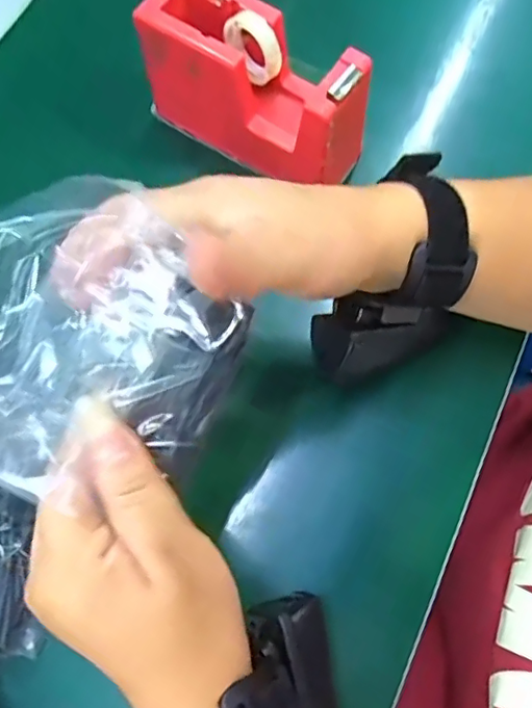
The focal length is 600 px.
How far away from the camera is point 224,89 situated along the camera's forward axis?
0.340m

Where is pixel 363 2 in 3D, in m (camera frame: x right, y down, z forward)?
(0.261, -0.908, 1.585)

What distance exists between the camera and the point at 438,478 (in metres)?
0.367

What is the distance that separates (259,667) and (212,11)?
0.332m

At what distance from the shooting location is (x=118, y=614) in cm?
19.6

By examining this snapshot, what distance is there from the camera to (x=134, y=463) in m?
0.204

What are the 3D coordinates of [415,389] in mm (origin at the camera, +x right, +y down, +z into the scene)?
(90, 23, 349)

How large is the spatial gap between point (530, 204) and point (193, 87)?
0.656 feet

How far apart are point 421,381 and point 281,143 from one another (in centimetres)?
16.1

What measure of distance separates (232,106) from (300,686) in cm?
30.2

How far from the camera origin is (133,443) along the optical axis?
8.14 inches

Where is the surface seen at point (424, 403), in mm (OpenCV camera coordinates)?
(96, 32, 353)

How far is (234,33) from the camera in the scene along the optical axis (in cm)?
34.7

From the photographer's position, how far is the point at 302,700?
244 millimetres

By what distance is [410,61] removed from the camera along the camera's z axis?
1.692m

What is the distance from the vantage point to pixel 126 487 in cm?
20.0
